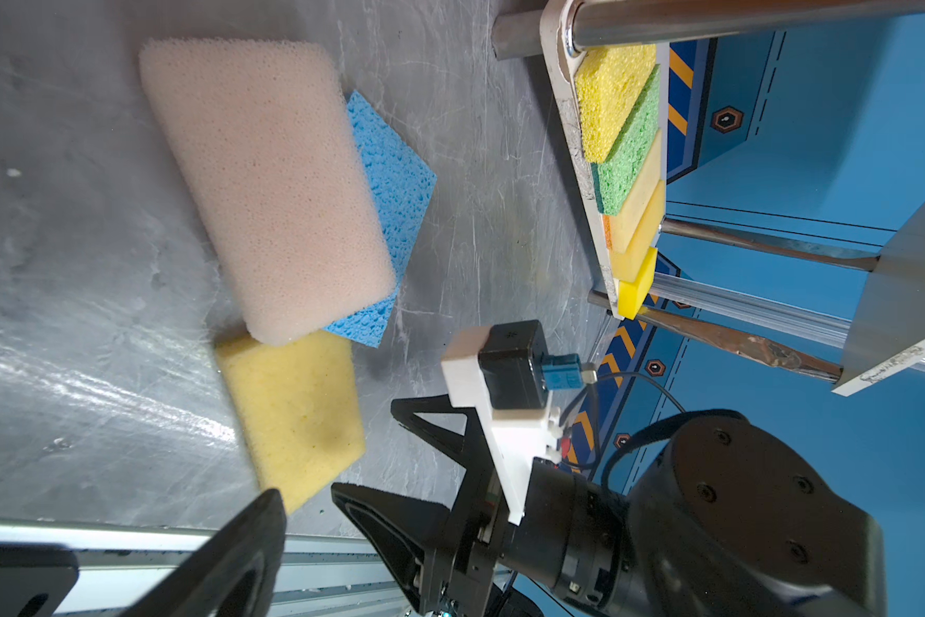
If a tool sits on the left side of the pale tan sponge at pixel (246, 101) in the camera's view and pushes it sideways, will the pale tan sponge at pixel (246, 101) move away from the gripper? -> no
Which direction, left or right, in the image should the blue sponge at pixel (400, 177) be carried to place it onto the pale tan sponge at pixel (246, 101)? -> left
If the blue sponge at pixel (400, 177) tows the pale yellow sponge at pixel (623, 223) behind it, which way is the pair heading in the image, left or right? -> left
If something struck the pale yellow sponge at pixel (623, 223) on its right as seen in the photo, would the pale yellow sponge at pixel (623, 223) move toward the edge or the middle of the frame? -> the middle
